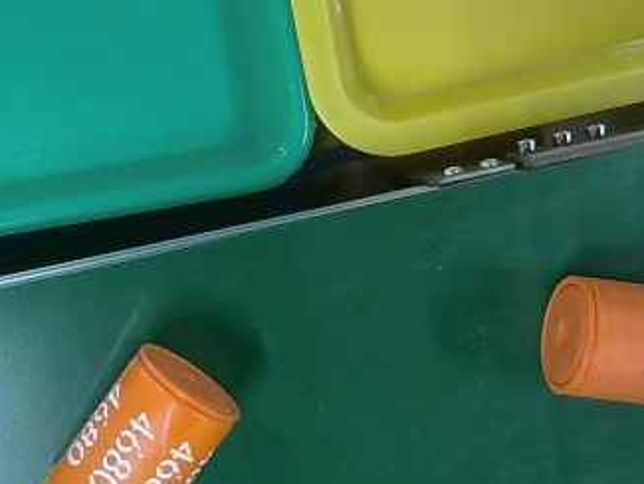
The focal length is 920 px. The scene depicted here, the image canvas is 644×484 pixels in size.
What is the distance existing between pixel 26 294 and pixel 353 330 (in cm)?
13.0

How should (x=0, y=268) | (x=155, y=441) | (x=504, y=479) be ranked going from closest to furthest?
(x=155, y=441)
(x=504, y=479)
(x=0, y=268)

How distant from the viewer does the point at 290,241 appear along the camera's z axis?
36.2cm

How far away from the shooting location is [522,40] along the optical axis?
0.431 metres

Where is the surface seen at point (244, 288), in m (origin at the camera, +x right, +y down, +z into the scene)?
(-0.030, 0.018, 0.362)

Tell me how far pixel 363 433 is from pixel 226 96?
0.161 meters

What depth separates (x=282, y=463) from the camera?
0.373m

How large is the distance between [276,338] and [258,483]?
2.42 inches

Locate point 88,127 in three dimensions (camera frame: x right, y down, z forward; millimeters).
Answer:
(-104, -51, 410)

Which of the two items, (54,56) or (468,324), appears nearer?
(468,324)

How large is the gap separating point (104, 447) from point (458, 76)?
0.749 ft

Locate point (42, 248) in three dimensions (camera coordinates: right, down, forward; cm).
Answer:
(-12.8, 0.3, 41.5)

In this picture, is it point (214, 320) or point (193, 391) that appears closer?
point (193, 391)

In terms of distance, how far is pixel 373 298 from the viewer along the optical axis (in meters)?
0.369

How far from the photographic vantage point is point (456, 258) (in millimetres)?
371

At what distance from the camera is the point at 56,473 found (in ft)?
1.129

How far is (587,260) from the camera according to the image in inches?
14.91

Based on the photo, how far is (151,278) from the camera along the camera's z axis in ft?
1.173

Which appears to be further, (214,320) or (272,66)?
(272,66)

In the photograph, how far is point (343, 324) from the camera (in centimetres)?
36.9

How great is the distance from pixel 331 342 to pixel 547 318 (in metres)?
0.088

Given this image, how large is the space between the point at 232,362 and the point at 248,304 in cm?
2.4

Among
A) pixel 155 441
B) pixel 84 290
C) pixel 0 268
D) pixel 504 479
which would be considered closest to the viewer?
pixel 155 441
